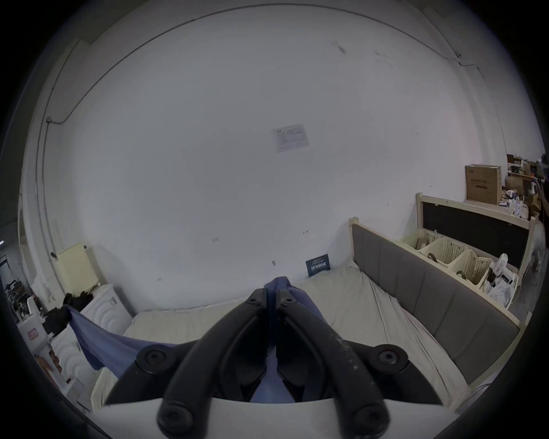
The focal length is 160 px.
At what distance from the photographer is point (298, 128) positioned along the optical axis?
3.149 feet

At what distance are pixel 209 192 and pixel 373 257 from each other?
3.534ft

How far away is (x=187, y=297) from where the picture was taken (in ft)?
3.693

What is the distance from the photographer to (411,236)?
1.195m

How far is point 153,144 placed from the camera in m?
0.873

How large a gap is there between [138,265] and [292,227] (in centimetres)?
134.3

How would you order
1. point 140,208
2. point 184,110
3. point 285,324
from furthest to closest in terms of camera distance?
point 140,208
point 184,110
point 285,324

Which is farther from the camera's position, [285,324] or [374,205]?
[374,205]

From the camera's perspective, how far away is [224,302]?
108.3 centimetres

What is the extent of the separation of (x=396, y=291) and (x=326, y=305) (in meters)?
0.385

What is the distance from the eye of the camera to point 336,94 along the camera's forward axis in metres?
0.914

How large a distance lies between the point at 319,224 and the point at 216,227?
2.333 ft

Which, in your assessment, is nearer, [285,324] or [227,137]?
[285,324]

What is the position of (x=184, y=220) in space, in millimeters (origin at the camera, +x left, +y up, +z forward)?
(625, -5, 1013)

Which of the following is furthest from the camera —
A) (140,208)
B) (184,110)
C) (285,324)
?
(140,208)

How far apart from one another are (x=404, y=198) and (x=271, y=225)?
46.80 inches

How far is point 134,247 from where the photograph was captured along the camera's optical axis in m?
1.010

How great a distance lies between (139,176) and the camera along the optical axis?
35.76 inches

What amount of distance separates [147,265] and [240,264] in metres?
0.823

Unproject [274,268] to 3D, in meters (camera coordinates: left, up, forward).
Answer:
(0.005, -0.347, 1.136)

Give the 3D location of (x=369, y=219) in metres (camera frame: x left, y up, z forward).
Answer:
(-0.747, 0.001, 1.137)

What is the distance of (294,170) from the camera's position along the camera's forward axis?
3.334ft

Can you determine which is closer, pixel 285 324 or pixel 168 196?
pixel 285 324
